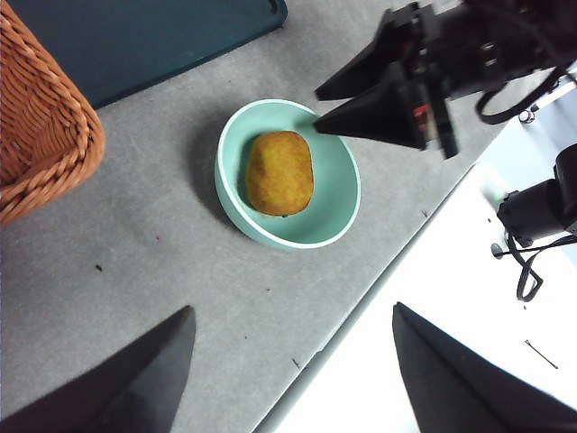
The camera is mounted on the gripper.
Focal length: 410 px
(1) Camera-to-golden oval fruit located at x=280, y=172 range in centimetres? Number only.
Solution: 31.6
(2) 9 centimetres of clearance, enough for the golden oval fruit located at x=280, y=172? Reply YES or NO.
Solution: YES
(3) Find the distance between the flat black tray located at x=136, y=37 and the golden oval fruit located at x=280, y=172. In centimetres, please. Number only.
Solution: 16.5
